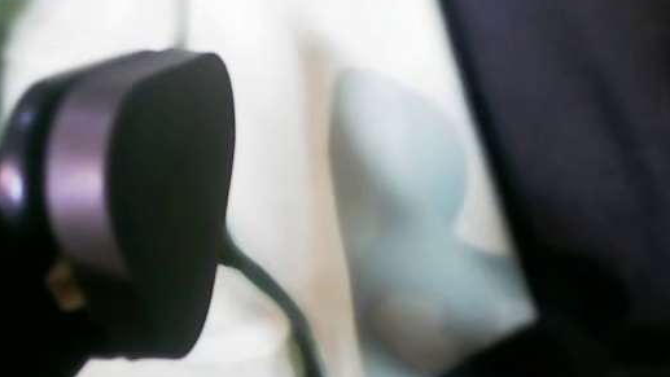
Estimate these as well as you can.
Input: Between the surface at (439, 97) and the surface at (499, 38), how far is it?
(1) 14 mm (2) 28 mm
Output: 1
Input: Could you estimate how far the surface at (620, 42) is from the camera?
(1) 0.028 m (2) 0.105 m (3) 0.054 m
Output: 2
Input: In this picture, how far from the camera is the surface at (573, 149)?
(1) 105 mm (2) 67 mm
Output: 1
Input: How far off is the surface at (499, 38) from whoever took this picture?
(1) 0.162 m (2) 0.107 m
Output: 2
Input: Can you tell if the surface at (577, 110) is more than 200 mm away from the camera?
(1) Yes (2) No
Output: 2
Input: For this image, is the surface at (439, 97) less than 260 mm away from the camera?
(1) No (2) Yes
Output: 2
